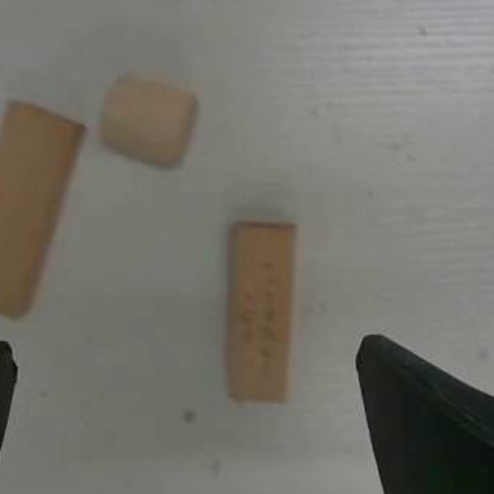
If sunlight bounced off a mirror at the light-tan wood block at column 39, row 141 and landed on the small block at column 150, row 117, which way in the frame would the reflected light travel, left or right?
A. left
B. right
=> B
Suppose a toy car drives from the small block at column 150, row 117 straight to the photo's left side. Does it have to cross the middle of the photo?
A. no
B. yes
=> A
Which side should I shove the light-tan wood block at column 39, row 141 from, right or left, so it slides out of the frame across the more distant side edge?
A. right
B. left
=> B
